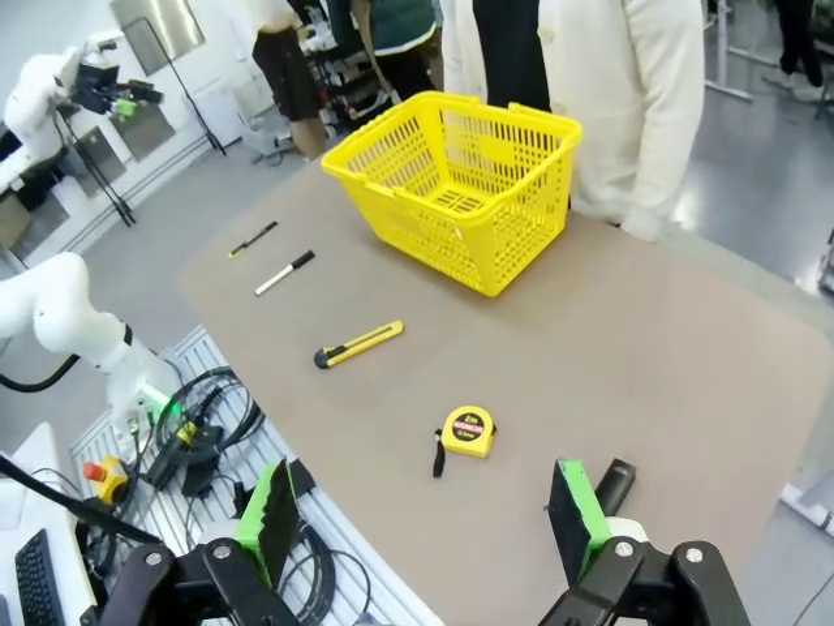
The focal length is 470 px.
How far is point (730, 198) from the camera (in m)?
1.92
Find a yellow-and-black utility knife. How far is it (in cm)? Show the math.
Position in the image: (329, 357)
Endpoints: (315, 363), (400, 321)
Size in pixels = sqrt((400 - 315)**2 + (363 - 321)**2) = 95 px
True size ~ 14.3 cm
Depth = focal length * true size / size in pixels = 470 * 14.3 / 95 = 70.7 cm
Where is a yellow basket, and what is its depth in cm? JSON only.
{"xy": [456, 179], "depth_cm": 87.9}
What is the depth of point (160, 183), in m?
4.04
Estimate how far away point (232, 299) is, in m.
0.88
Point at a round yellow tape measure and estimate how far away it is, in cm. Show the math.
Position in the image: (467, 433)
Endpoints: (437, 447), (493, 423)
Size in pixels = sqrt((493 - 437)**2 + (447 - 423)**2) = 61 px
True size ~ 7.5 cm
Depth = focal length * true size / size in pixels = 470 * 7.5 / 61 = 57.8 cm
